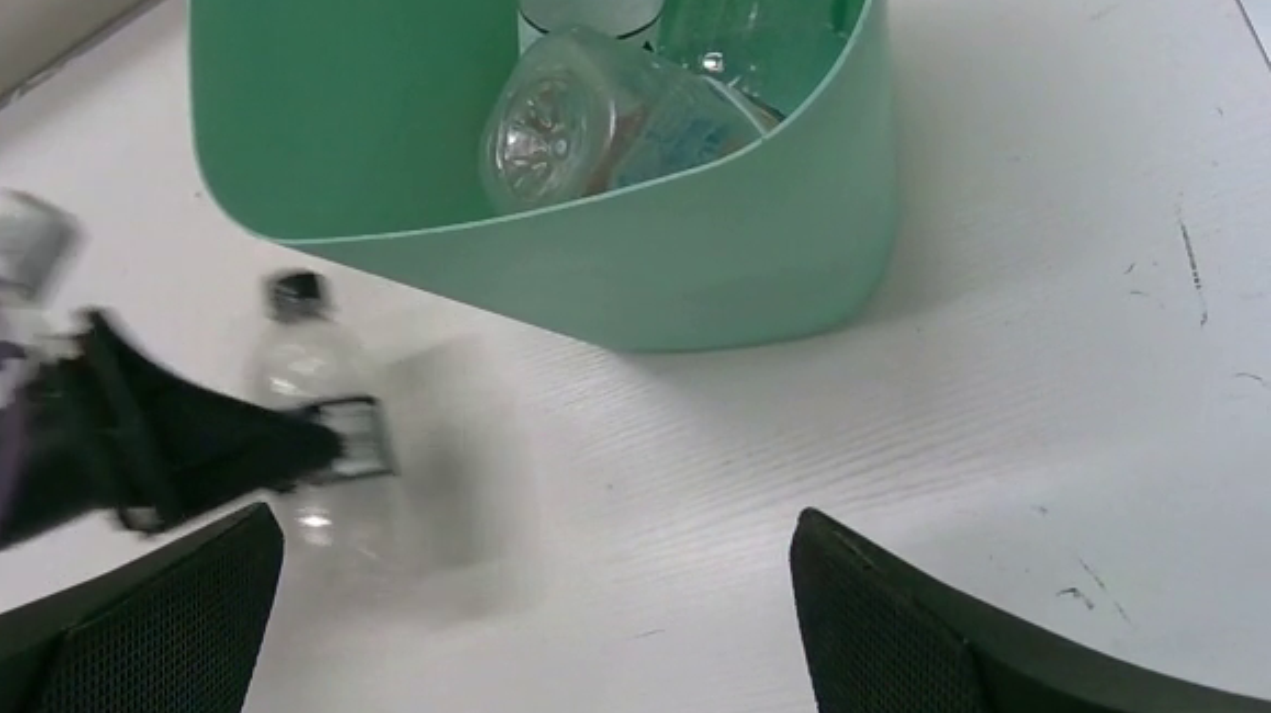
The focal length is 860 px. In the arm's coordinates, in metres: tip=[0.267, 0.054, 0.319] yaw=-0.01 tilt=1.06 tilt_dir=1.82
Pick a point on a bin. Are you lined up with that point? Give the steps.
Bin: pixel (589, 284)
Spot straight below the gripper: (810, 526)
Error right in the picture ≈ -0.043 m
Error up in the picture ≈ 0.081 m
Picture right, in the arm's axes = (cos(yaw), sin(yaw)) = (cos(-0.01), sin(-0.01)) = (1.000, -0.010)
Picture up, in the arm's axes = (-sin(yaw), cos(yaw)) = (0.010, 1.000)
Move = error right × picture right + error up × picture up = -0.043 × (1.000, -0.010) + 0.081 × (0.010, 1.000) = (-0.042, 0.081) m
Target = tip + move = (0.267, 0.054) + (-0.042, 0.081) = (0.225, 0.135) m
Length of the move = √((-0.042)² + 0.081²) = 0.091 m
Lined up (within 0.02 m)? 0.091 ≥ 0.02, so no
